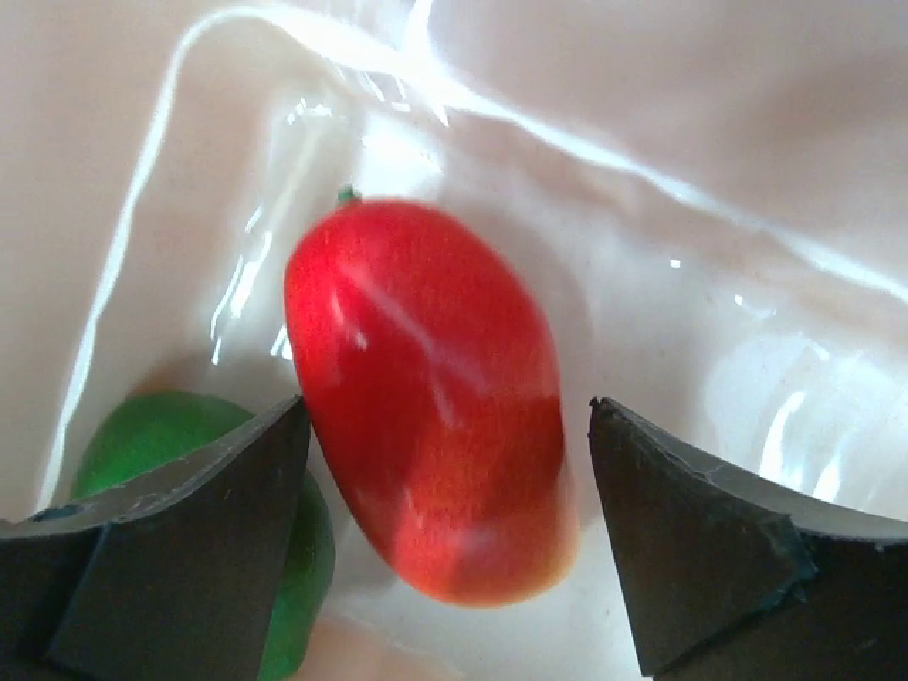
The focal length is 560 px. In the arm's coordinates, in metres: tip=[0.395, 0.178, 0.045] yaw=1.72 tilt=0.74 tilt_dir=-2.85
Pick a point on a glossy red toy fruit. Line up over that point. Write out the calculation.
Glossy red toy fruit: pixel (423, 351)
Going straight down, the gripper lands at: (447, 404)
Offset right in the picture ≈ 0.000 m
Offset up in the picture ≈ 0.019 m
Picture right, in the arm's axes = (cos(yaw), sin(yaw)) = (cos(1.72), sin(1.72)) = (-0.149, 0.989)
Picture up, in the arm's axes = (-sin(yaw), cos(yaw)) = (-0.989, -0.149)
Move = offset right * picture right + offset up * picture up = 0.000 * (-0.149, 0.989) + 0.019 * (-0.989, -0.149) = (-0.019, -0.003) m
New position = tip + move = (0.395, 0.178) + (-0.019, -0.003) = (0.376, 0.175) m
Length of the move = sqrt((-0.019)^2 + (-0.003)^2) = 0.019 m
Lined up to begin with (within 0.02 m)? 0.019 < 0.02, so yes
